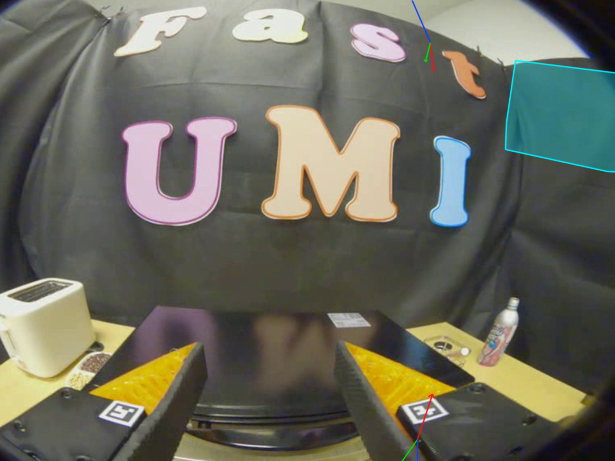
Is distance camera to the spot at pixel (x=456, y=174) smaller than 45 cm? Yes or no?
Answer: No
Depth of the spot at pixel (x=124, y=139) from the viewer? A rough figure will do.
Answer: 52 cm
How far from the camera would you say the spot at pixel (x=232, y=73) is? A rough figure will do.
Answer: 57 cm
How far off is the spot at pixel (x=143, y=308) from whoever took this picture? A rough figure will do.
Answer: 57 cm
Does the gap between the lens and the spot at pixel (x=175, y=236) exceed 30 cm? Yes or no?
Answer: Yes
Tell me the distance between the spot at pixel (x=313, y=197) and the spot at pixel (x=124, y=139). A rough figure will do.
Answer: 52 cm
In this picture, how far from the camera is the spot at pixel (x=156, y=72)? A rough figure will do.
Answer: 52 cm
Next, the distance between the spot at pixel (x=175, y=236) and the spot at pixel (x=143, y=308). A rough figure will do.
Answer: 25 cm
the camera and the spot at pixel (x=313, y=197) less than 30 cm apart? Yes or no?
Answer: No
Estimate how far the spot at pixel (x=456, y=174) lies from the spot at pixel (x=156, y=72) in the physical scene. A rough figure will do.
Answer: 94 cm
